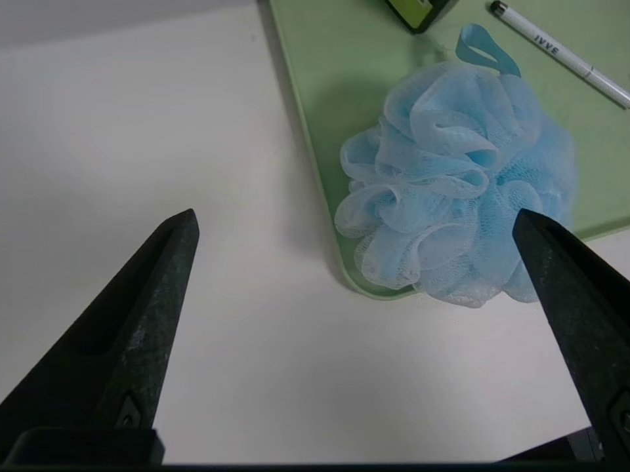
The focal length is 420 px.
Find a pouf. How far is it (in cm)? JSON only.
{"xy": [454, 176], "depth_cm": 20.3}
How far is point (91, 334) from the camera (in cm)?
7.8
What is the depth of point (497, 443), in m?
0.315
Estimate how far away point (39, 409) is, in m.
0.064
